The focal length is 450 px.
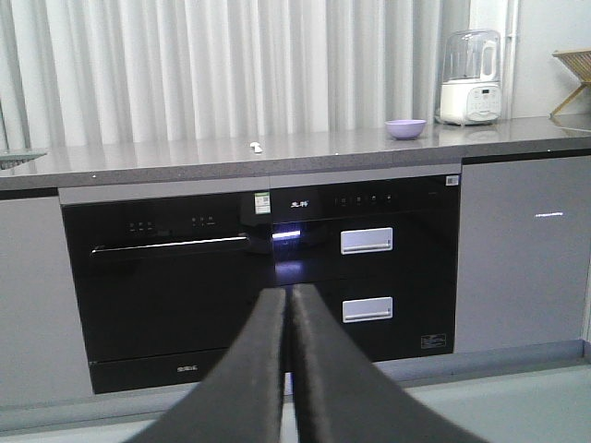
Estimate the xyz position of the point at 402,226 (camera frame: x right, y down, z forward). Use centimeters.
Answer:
(36.0, 7.6, 141.3)

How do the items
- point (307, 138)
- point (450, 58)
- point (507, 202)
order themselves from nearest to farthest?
point (507, 202) < point (307, 138) < point (450, 58)

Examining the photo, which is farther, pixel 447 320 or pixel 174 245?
pixel 447 320

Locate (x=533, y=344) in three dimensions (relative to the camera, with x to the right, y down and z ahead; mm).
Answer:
(852, 493, 1590)

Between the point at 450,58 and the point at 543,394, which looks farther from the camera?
the point at 450,58

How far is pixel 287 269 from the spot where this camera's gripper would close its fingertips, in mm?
1296

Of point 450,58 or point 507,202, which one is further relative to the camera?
point 450,58

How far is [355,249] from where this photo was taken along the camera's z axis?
141.5 cm

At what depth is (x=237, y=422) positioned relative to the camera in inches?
2.47

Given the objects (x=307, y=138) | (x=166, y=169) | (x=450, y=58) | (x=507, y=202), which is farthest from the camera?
(x=450, y=58)

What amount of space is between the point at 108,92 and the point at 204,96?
379 millimetres

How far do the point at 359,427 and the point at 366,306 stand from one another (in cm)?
146.6

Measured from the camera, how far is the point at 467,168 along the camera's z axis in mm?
1381

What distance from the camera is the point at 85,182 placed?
126.2cm

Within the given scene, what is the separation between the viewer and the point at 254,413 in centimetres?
6.5

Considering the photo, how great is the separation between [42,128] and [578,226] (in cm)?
196.8

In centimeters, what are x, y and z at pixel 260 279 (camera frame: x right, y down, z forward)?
(-7.6, 23.7, 139.8)

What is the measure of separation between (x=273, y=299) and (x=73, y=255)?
1.340 metres

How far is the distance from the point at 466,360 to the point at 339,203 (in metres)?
0.735

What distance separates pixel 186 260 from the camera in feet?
4.424

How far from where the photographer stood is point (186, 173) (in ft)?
4.230

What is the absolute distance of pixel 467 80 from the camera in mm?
1768

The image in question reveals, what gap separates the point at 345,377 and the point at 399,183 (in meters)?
1.342

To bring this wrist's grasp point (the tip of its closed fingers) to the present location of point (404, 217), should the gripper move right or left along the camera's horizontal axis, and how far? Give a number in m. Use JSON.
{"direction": "right", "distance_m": 0.363}

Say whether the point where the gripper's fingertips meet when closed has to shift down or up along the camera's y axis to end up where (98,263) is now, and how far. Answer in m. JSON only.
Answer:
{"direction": "down", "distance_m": 0.146}

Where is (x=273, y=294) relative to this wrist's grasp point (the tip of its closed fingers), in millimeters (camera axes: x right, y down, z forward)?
(-3, -7, -7)

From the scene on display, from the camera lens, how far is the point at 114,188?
1275mm
